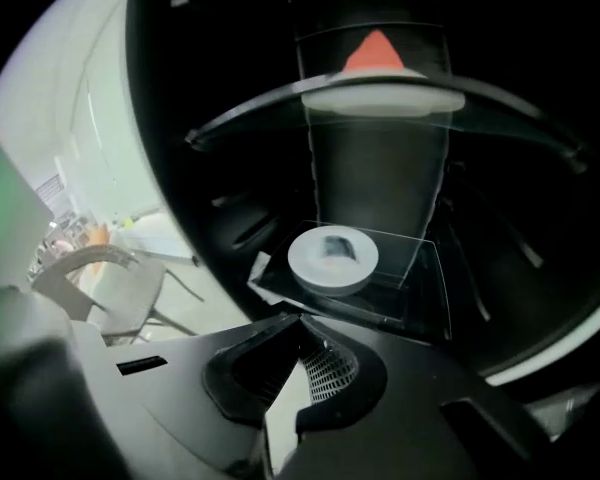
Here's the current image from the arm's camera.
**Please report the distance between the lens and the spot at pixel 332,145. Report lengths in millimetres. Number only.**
298

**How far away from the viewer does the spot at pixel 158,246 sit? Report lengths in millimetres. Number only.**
1008

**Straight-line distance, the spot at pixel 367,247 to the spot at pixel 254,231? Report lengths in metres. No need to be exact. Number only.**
0.19

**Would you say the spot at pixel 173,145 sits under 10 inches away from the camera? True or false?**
True

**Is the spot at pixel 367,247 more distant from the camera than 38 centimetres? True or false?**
False

